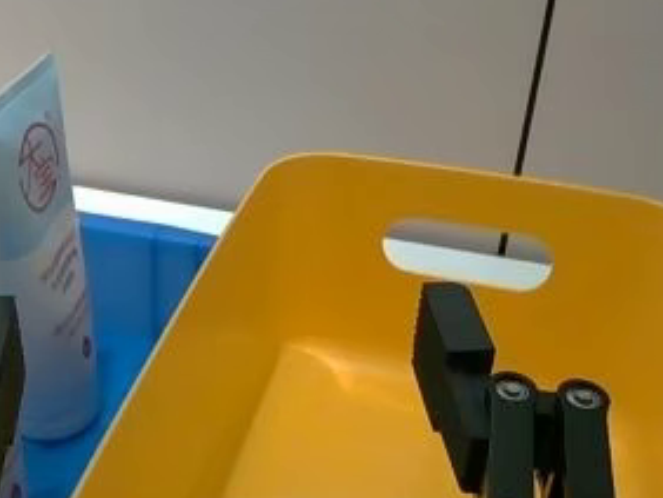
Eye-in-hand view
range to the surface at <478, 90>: 57.3 cm.
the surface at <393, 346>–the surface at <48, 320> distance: 19.4 cm.
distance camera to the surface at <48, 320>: 38.9 cm.
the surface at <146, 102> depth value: 61.0 cm.
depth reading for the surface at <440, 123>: 58.9 cm.
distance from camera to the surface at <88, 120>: 62.5 cm.
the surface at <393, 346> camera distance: 50.5 cm.
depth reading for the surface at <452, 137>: 59.3 cm.
